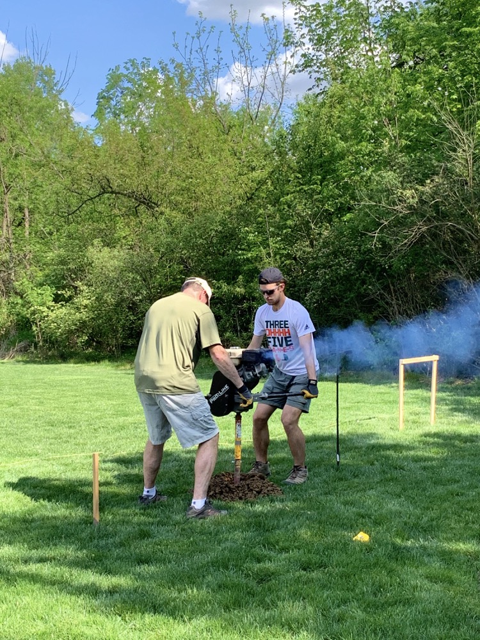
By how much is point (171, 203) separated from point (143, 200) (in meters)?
2.11

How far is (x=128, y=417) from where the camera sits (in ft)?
33.6

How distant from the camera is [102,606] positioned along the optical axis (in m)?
3.21

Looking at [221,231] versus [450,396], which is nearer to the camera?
[450,396]

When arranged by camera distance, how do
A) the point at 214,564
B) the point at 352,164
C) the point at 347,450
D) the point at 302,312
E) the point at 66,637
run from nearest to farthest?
the point at 66,637
the point at 214,564
the point at 302,312
the point at 347,450
the point at 352,164

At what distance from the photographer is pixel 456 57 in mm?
17875

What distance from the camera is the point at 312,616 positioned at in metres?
3.08

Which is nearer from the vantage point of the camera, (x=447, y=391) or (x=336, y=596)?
(x=336, y=596)

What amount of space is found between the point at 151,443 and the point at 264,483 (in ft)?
3.73

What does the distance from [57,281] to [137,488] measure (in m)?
25.0

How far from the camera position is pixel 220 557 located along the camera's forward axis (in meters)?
3.86

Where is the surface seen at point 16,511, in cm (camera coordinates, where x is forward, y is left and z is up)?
(493, 183, -157)

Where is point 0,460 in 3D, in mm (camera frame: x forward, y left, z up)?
(6895, 2738, -1609)

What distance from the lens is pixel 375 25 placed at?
2419cm

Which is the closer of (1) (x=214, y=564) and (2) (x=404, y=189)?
(1) (x=214, y=564)

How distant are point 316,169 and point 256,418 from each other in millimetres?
15895

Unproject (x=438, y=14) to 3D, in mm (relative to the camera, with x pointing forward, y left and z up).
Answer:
(20062, -6602, 10186)

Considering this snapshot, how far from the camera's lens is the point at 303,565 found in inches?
148

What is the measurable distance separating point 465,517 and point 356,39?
23.8 meters

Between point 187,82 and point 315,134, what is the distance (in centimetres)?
1443

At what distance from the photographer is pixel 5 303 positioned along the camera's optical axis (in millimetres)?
30172

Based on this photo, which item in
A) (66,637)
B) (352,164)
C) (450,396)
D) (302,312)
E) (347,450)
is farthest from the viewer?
(352,164)

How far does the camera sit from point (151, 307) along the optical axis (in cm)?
498
